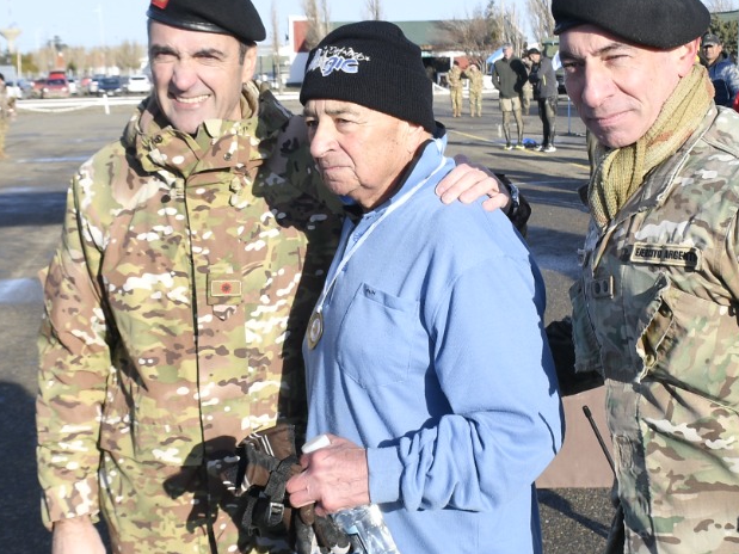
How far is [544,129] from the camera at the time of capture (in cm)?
2283

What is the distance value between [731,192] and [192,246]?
118 cm

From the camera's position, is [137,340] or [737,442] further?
[137,340]

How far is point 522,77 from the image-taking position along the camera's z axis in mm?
24373

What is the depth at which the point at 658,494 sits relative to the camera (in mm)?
2155

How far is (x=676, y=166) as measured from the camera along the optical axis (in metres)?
2.09

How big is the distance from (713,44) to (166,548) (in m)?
12.9

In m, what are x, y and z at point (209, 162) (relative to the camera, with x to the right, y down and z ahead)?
(-0.34, -0.24, 2.65)

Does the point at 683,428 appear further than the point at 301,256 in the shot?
No

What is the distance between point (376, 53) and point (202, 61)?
1.68 ft

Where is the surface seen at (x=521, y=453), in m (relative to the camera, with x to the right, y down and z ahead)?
(0.26, 0.30, 2.10)

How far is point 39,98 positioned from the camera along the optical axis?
76.9m

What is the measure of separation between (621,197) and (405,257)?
43 centimetres

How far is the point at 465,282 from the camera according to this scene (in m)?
2.10

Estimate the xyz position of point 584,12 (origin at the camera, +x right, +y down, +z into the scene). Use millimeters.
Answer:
(368, -453, 2081)

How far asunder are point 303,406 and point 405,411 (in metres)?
0.60

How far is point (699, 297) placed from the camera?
6.63ft

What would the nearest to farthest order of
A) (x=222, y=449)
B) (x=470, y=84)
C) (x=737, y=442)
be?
1. (x=737, y=442)
2. (x=222, y=449)
3. (x=470, y=84)

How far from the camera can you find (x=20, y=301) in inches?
411

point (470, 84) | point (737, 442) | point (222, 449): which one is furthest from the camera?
point (470, 84)

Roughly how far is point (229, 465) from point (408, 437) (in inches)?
16.2

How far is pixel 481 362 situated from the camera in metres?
2.09
